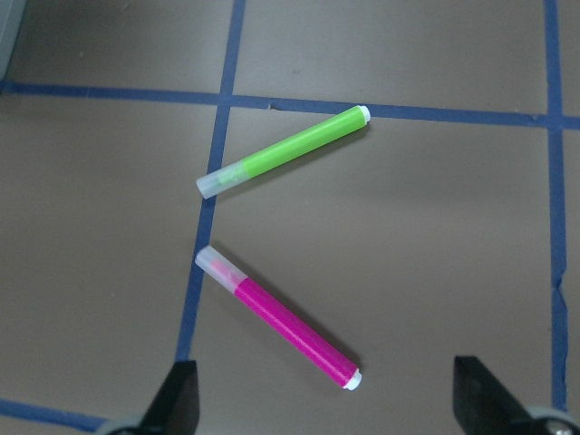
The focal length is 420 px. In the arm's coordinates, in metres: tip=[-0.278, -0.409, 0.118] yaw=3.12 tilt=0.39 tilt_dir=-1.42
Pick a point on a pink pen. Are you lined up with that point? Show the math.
Pink pen: at (331, 362)
Where the gripper would land: (324, 355)
Error right in the picture ~ 0.004 m
Error up in the picture ~ -0.004 m
Picture right, in the arm's axes = (cos(yaw), sin(yaw)) = (cos(3.12), sin(3.12)) = (-1.000, 0.022)
Picture up, in the arm's axes = (-sin(yaw), cos(yaw)) = (-0.022, -1.000)
Move = error right * picture right + error up * picture up = 0.004 * (-1.000, 0.022) + (-0.004) * (-0.022, -1.000) = (-0.004, 0.004) m
Goal = tip + move = (-0.278, -0.409) + (-0.004, 0.004) = (-0.282, -0.405) m
Distance to move = sqrt((-0.004)**2 + 0.004**2) = 0.006 m
Lined up (within 0.02 m)? 0.006 < 0.02, so yes
